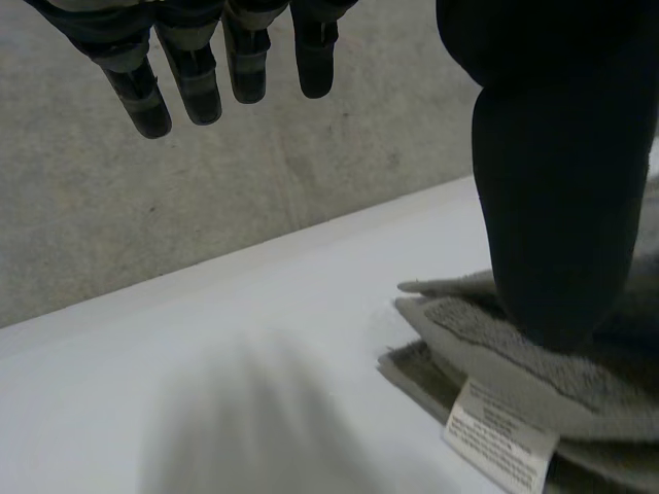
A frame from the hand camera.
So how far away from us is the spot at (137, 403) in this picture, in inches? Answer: Roughly 11.6in.
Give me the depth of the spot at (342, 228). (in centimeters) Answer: The camera is 63.3cm from the spot at (342, 228).
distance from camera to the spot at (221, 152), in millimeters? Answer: About 624mm.
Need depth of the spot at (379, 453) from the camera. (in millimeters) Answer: Approximately 201mm.
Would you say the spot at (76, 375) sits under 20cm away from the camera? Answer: no
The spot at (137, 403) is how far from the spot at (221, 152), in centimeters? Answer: ~42.3cm
